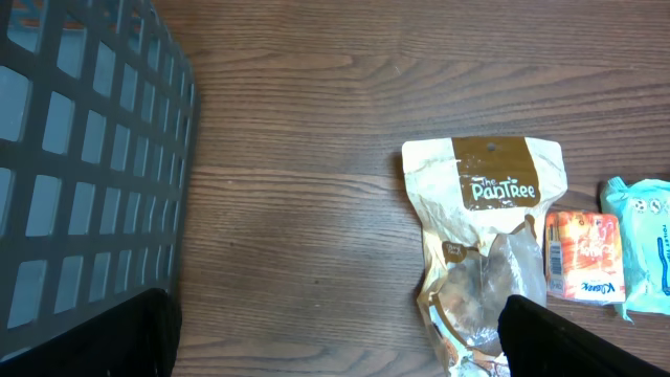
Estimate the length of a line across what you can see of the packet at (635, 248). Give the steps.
Actual size ≈ 11.1 cm
Opposite edges: (635, 184), (635, 310)
Apparent size = 310 − 184 = 126 px
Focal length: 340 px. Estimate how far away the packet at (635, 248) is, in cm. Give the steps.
Distance = focal length × actual size ÷ apparent size = 340 × 11.1 ÷ 126 = 30.0 cm
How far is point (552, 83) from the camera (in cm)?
33.8
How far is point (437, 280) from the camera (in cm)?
30.5
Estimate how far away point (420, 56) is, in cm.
34.5
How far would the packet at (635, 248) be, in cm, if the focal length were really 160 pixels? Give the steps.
Distance = focal length × actual size ÷ apparent size = 160 × 11.1 ÷ 126 = 14.1 cm
